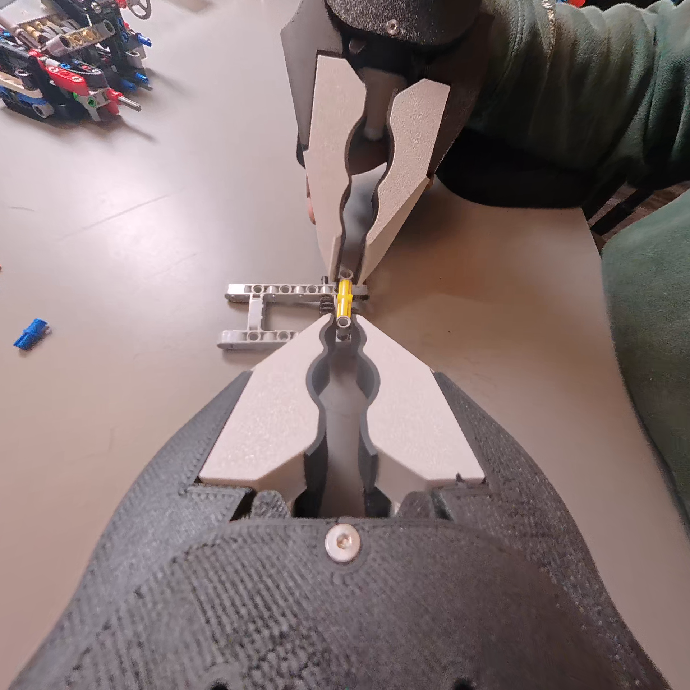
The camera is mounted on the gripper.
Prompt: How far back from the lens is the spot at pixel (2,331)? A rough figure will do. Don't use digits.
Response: Fourteen centimetres

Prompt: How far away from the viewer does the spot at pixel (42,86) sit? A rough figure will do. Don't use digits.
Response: Nineteen centimetres

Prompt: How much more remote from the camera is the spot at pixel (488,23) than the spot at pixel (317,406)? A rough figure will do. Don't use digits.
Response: Five centimetres

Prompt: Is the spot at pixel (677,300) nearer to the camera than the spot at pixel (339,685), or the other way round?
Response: The spot at pixel (339,685)

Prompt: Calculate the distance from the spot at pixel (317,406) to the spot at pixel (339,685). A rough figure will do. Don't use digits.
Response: Five centimetres

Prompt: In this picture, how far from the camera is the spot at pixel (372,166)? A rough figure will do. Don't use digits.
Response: Twenty-one centimetres

